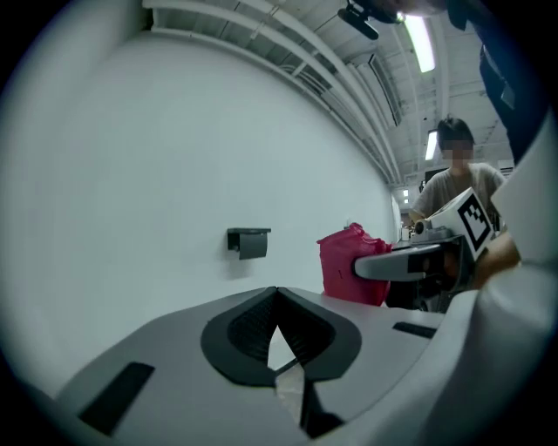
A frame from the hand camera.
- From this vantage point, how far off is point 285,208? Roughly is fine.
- 78cm from the camera.
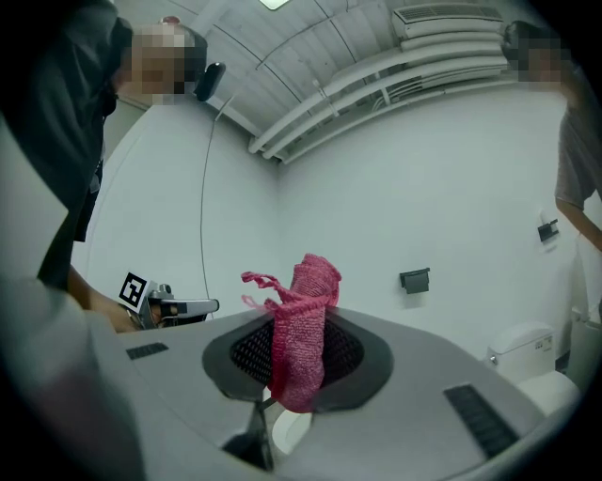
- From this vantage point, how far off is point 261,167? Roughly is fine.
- 154cm from the camera.
